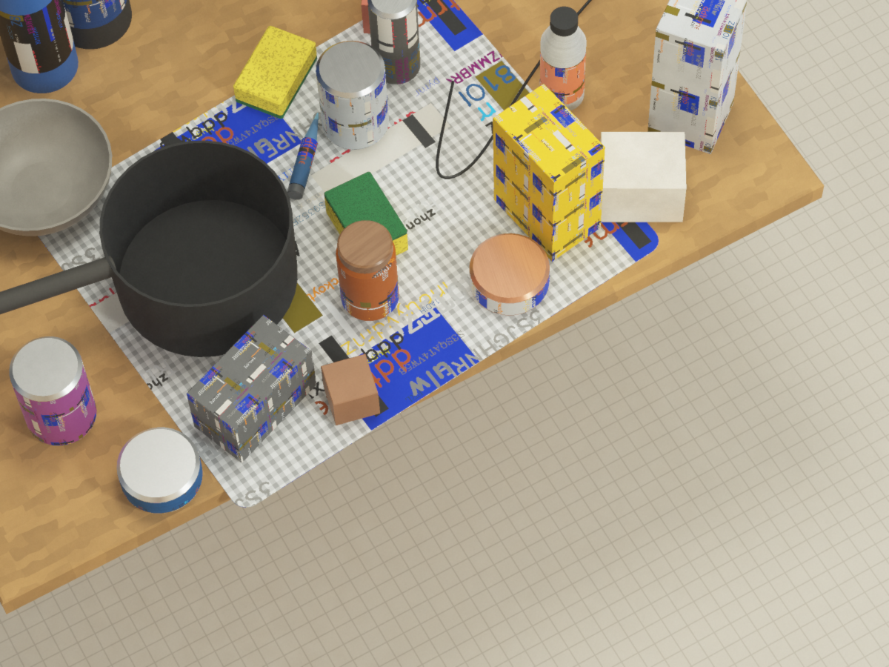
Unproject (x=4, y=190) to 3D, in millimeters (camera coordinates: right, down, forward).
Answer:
(-480, -156, 2859)

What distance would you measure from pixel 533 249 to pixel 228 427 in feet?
1.263

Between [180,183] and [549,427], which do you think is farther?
[549,427]

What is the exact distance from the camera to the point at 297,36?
2914 mm

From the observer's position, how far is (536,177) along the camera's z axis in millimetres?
2695

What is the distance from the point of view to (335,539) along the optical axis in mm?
3316

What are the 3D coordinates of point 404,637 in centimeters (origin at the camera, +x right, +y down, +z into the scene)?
(-5.0, 37.7, 325.1)

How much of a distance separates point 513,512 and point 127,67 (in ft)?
2.592

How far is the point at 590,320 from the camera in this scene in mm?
3457

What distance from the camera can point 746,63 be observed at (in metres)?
3.644

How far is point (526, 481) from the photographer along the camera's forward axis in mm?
3348

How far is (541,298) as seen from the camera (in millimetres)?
2772

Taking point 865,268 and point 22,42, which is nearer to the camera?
point 22,42

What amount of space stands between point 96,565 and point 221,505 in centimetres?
67.2

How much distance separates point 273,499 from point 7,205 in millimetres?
659

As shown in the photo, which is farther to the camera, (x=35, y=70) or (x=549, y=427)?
(x=549, y=427)

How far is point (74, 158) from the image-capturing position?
2.874m

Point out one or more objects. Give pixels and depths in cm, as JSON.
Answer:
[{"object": "bottle", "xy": [564, 57], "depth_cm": 280.6}]
